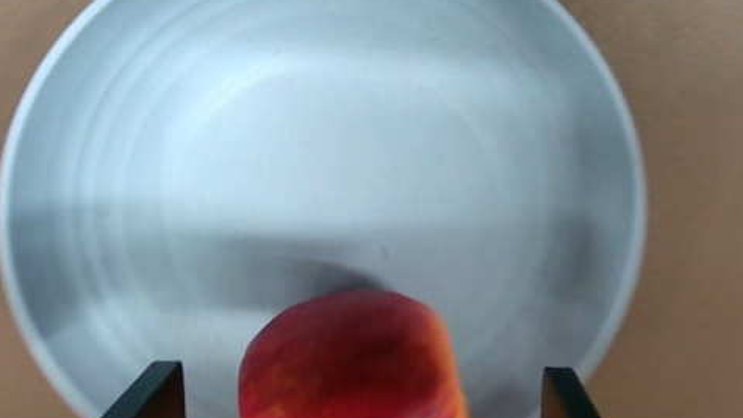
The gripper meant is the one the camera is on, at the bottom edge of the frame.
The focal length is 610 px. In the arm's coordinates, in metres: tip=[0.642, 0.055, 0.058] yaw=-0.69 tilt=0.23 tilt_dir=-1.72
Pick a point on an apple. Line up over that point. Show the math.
Apple: pixel (351, 396)
Where the gripper would land: (364, 402)
Offset right in the image: about -0.003 m
Offset up in the image: about 0.004 m
Image right, in the arm's axes = (cos(yaw), sin(yaw)) = (cos(-0.69), sin(-0.69)) = (0.771, -0.637)
Image up, in the arm's axes = (-sin(yaw), cos(yaw)) = (0.637, 0.771)
Move = offset right * image right + offset up * image up = -0.003 * (0.771, -0.637) + 0.004 * (0.637, 0.771) = (0.000, 0.005) m
Target = tip + move = (0.642, 0.055) + (0.000, 0.005) = (0.642, 0.060) m
Length of the move = sqrt(0.000^2 + 0.005^2) = 0.005 m
Lined up to begin with (within 0.02 m)? 0.005 < 0.02, so yes
